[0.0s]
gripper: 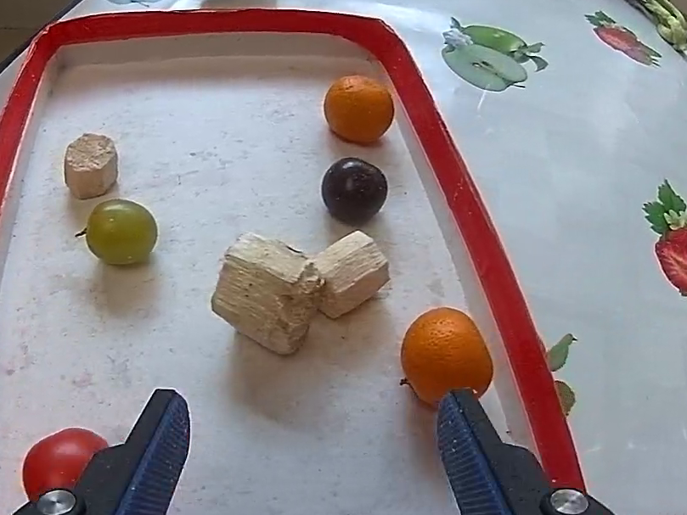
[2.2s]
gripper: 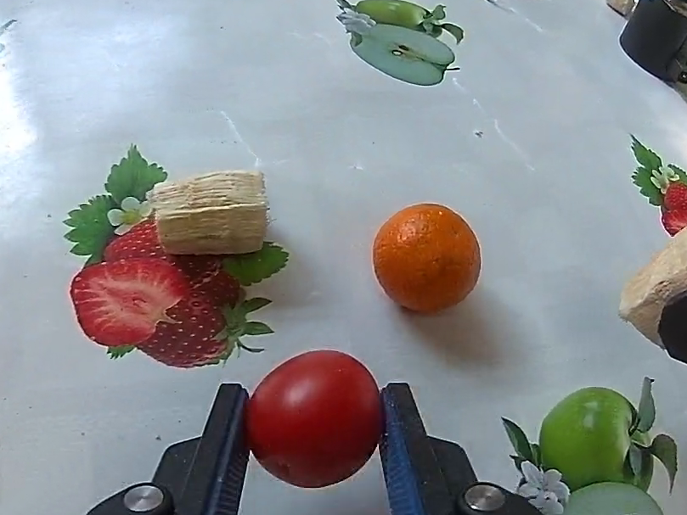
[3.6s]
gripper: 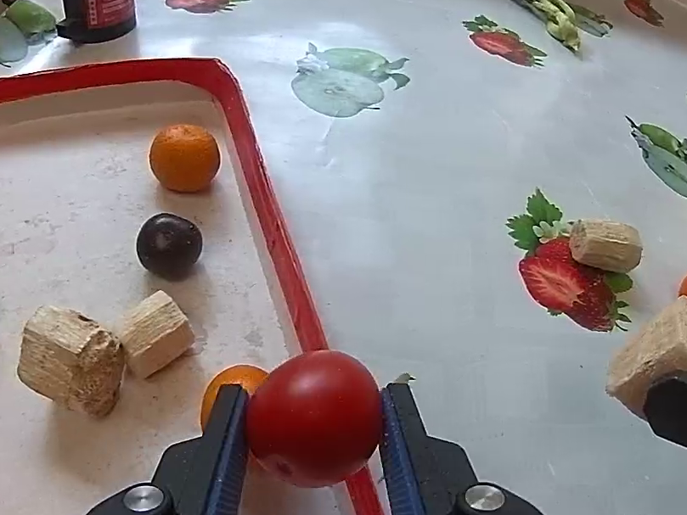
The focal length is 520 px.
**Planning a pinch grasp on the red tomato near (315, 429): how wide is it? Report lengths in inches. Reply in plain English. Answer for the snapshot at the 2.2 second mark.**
Maybe 1.2 inches.

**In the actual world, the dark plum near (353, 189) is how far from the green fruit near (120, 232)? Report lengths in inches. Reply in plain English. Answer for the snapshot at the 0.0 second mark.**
Close to 3.8 inches.

